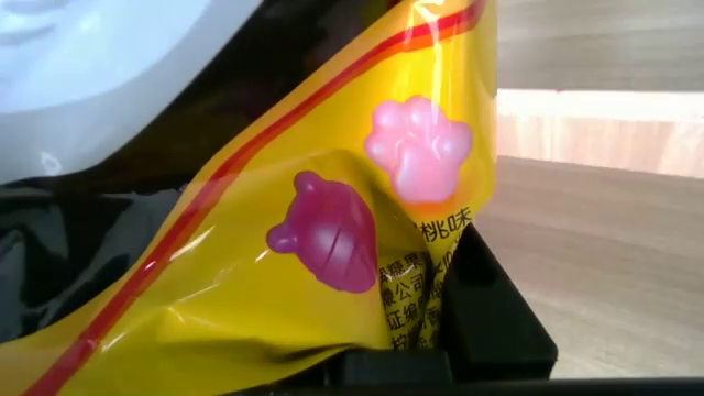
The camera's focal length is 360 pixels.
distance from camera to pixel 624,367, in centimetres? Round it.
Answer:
Approximately 37 centimetres.
